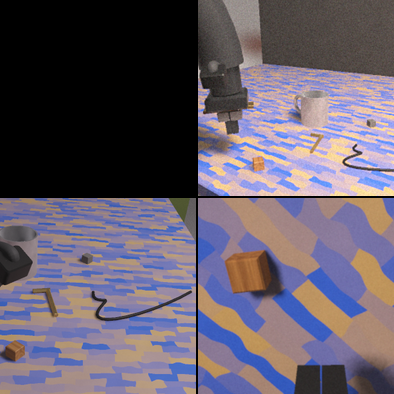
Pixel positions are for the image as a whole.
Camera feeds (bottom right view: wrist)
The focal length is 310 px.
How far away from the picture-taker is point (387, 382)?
216mm

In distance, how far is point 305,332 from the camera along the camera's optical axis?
20.8 centimetres

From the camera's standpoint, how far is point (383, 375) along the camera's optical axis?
0.703 feet

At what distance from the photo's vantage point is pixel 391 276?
0.187 m

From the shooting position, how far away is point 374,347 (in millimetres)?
206

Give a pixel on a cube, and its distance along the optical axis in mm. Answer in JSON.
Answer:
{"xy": [248, 271], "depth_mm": 176}

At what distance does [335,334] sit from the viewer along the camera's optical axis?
20.6cm

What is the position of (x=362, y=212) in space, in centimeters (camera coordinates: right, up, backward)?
(3.8, 4.8, -17.5)

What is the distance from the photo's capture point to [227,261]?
0.176 meters

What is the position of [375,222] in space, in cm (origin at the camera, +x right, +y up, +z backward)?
(4.6, 4.3, -17.6)

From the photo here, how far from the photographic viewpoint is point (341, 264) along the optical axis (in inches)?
7.39
